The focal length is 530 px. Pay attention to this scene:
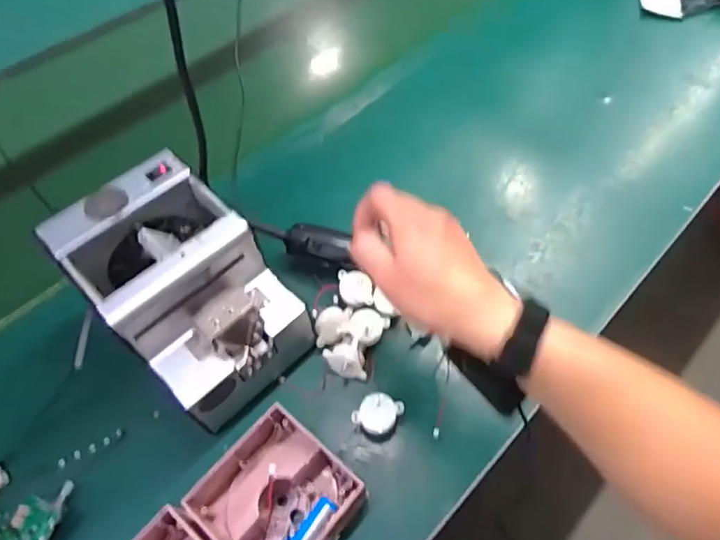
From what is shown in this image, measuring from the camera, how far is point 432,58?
0.84m

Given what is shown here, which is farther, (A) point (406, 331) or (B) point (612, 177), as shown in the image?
(B) point (612, 177)

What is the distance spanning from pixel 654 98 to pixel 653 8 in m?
0.14

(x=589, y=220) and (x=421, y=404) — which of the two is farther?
(x=589, y=220)

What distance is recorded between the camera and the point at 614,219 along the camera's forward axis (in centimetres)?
84.6

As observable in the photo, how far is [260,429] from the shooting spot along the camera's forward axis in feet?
1.51

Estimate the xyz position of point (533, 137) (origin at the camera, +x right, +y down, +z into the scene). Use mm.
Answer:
(294, -226, 866)

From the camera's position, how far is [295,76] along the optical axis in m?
0.96

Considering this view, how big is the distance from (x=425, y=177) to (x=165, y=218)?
1.708ft

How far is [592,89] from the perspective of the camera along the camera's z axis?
0.82 metres

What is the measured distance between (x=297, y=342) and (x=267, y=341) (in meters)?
0.06

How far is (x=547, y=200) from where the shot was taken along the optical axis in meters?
0.88

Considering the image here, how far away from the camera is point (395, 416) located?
0.47 m

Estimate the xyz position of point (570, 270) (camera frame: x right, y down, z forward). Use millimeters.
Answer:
(360, 0, 877)

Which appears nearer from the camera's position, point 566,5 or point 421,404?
point 421,404

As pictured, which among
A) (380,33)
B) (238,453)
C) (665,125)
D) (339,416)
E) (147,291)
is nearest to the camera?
(147,291)

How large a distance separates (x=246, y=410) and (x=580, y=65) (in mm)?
715

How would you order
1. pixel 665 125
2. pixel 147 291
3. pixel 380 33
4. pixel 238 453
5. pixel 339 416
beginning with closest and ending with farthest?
pixel 147 291 → pixel 238 453 → pixel 339 416 → pixel 665 125 → pixel 380 33

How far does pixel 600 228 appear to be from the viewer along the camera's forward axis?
0.85 metres

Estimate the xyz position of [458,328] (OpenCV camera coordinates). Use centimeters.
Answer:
(6.5, 3.8, 34.5)

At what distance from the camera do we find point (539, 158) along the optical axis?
0.87 m

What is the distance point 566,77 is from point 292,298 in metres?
0.62

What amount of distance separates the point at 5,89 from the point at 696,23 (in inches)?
41.72
